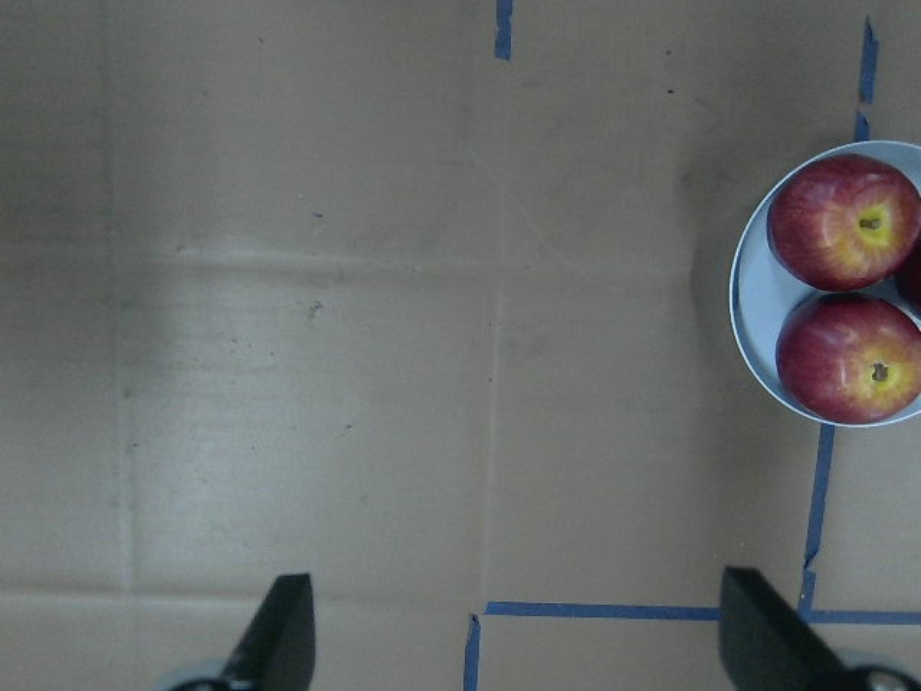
Question: Suppose a hand presses on the camera-view right side of the apple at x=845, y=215 and shoves it sideways; will the apple go away from the gripper or toward the gripper?
[A] away from the gripper [B] toward the gripper
Answer: B

Question: If the camera image were accidentally flipped horizontally twice, which side of the gripper would the apple be on, left or right?
[A] right [B] left
Answer: A

